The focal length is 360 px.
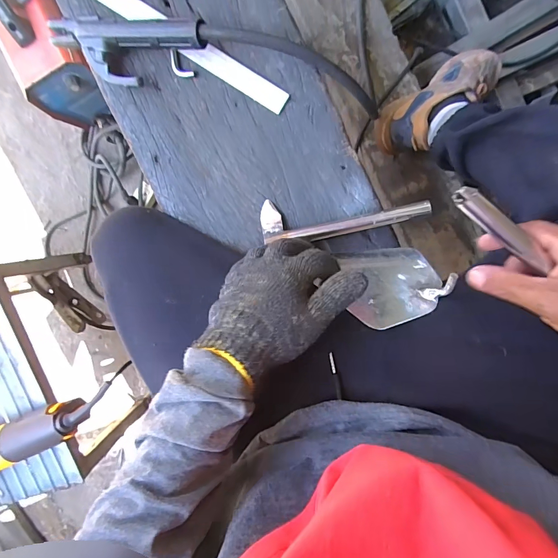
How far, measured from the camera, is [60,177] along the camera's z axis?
89.8 centimetres

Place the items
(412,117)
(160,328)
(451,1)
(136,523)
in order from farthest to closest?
(451,1)
(412,117)
(160,328)
(136,523)

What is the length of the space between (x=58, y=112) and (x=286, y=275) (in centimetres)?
69.6

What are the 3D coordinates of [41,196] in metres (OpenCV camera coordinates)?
(-0.592, -0.206, 0.906)

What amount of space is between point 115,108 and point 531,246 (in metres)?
0.481

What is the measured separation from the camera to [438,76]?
25.64 inches

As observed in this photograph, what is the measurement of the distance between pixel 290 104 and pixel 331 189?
0.364ft

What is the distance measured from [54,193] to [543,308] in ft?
3.318

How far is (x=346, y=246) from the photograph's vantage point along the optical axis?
1.458ft

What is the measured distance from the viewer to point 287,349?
31.7cm

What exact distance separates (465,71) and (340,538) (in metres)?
0.726

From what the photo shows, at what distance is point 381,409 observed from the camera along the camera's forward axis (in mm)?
327

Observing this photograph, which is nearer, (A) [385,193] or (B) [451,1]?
(A) [385,193]

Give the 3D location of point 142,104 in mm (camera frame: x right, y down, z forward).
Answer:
(-170, -218, 453)

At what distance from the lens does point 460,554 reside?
17.0cm

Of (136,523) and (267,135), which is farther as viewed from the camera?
(267,135)

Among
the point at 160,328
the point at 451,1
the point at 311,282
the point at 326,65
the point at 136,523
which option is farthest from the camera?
the point at 451,1

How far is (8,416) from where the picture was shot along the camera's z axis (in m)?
0.549

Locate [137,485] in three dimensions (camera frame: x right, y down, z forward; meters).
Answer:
(-0.102, 0.149, 0.262)

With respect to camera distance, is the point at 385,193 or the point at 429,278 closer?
the point at 429,278

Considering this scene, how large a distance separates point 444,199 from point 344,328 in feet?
1.614

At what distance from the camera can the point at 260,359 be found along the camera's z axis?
0.303 metres

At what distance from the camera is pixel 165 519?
255 millimetres
